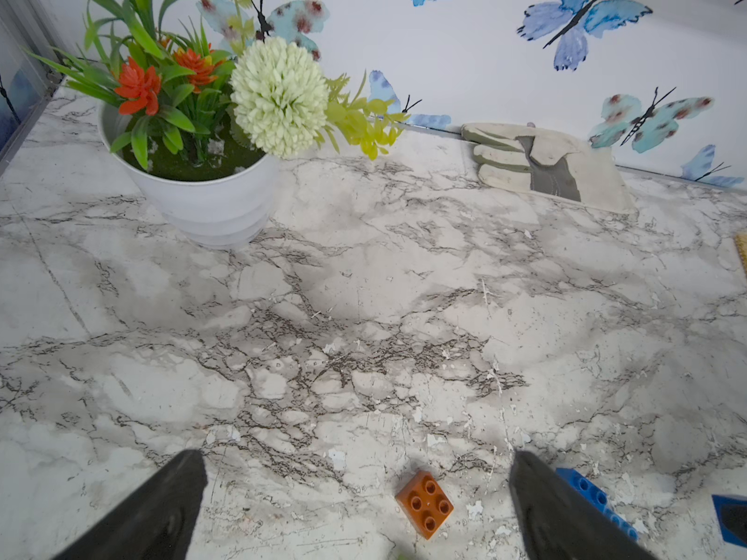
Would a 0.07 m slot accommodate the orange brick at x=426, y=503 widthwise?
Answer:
Yes
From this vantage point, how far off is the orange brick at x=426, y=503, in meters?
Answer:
Close to 0.245 m.
